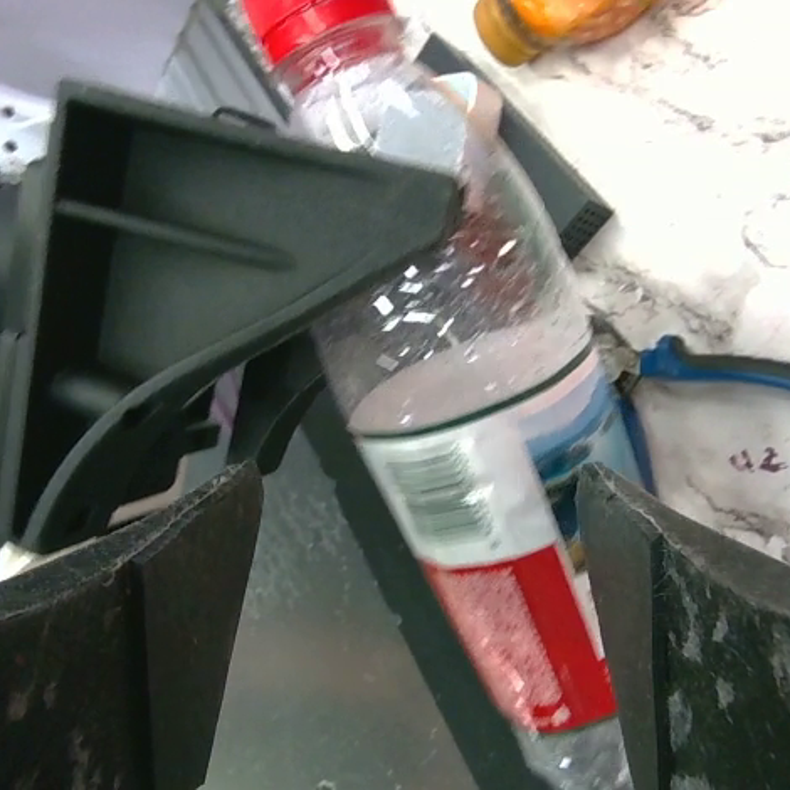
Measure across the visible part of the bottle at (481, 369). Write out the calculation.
True size ≈ 6.0 cm
Opposite edges: (345, 415), (589, 334)
Size in the image = √((589 − 345)² + (415 − 334)²) = 257 px
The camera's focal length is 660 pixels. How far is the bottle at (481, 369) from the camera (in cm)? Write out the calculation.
Depth = focal length × true size / size in the image = 660 × 6.0 / 257 = 15.4 cm
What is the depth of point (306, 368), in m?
0.200
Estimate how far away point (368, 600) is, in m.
0.421
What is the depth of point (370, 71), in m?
0.135
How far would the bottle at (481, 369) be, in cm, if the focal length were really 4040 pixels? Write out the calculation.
Depth = focal length × true size / size in the image = 4040 × 6.0 / 257 = 94.3 cm
